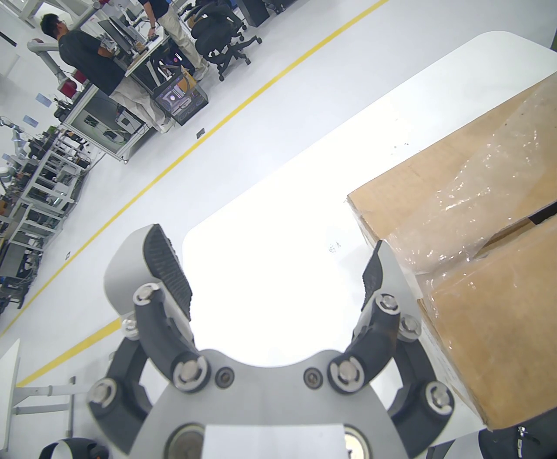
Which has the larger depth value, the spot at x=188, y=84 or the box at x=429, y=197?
the spot at x=188, y=84
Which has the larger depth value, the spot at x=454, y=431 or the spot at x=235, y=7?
the spot at x=235, y=7
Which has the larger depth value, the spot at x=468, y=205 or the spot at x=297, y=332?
the spot at x=297, y=332
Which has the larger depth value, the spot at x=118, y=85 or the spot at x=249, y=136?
the spot at x=118, y=85
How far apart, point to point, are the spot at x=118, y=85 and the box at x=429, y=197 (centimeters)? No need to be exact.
303 centimetres
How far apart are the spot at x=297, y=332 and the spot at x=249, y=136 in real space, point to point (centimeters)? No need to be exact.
166 centimetres
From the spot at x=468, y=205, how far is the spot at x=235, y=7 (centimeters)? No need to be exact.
444 centimetres
